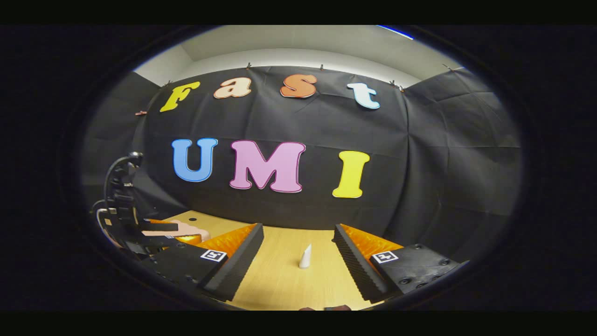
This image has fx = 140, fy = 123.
**depth of point [379, 171]
Use meters.**
0.694

**how far apart point [226, 101] and point [233, 97]
Use meters.**
0.046

**Estimate, in the real 3D scene, the distance from point [243, 205] to point [352, 115]. Use meters.**
0.808

**Along the viewing direction, how far away is point [352, 115] in meters?**
0.635

**Taking 0.4 m as the threshold, is point [226, 101] beyond it from the camera? Write 1 for yes and 0 for no.**
1

